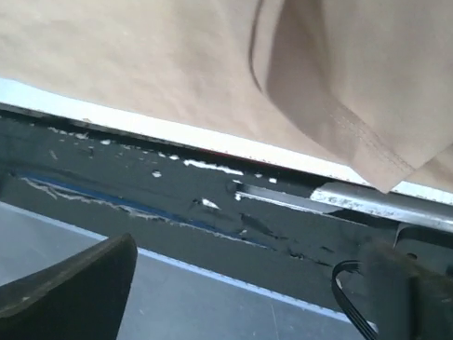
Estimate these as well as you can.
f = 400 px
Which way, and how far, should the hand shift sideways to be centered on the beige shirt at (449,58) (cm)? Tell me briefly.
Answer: 7.8 cm right, more or less.
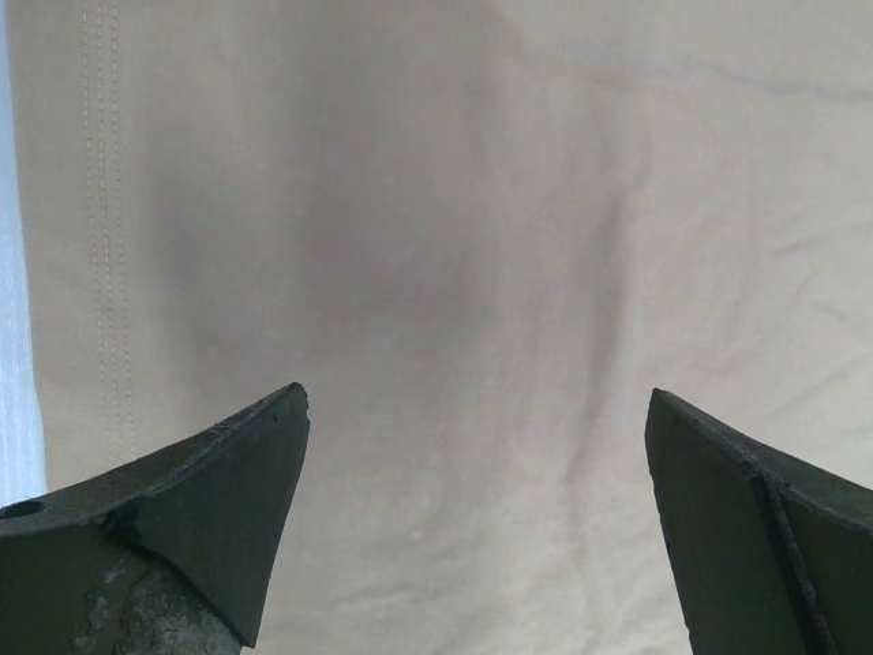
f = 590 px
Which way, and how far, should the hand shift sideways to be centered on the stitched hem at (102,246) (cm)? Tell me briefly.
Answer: 10.4 cm left, more or less.
